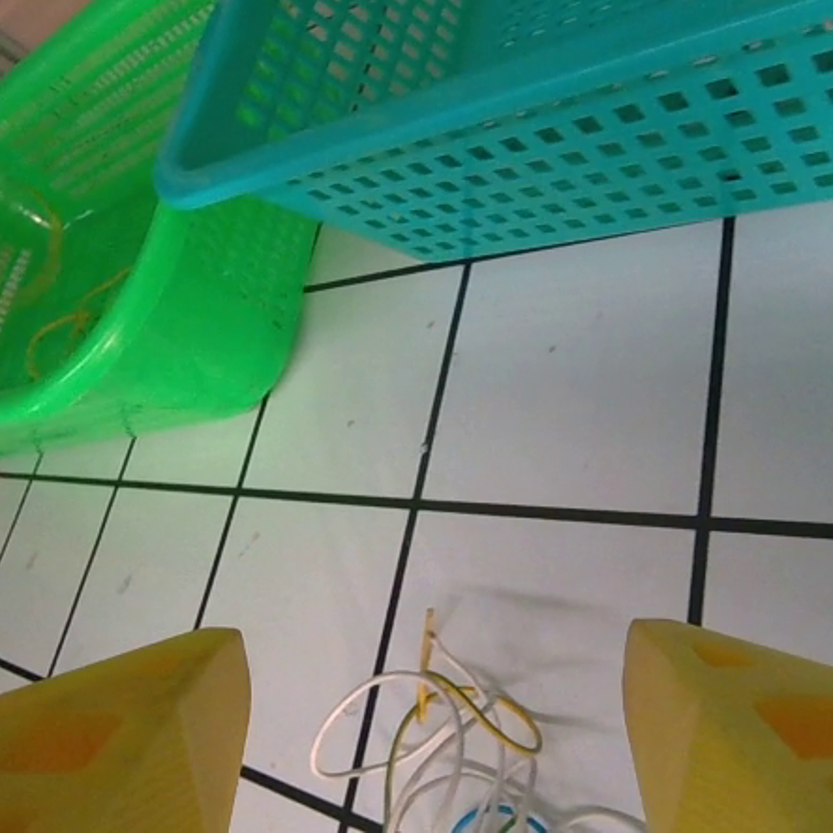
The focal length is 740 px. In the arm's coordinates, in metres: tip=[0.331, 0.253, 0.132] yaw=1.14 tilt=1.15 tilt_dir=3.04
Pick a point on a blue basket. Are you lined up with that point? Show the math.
Blue basket: at (447, 96)
Spot straight below the gripper: (730, 755)
Offset right in the picture ≈ 0.002 m
Offset up in the picture ≈ 0.122 m
Picture right, in the arm's axes = (cos(yaw), sin(yaw)) = (cos(1.14), sin(1.14)) = (0.418, 0.909)
Picture up, in the arm's axes = (-sin(yaw), cos(yaw)) = (-0.909, 0.418)
Move = offset right × picture right + offset up × picture up = 0.002 × (0.418, 0.909) + 0.122 × (-0.909, 0.418) = (-0.110, 0.053) m
New position = tip + move = (0.331, 0.253) + (-0.110, 0.053) = (0.221, 0.306) m
Length of the move = √((-0.110)² + 0.053²) = 0.122 m
Lined up (within 0.02 m)? 0.122 ≥ 0.02, so no
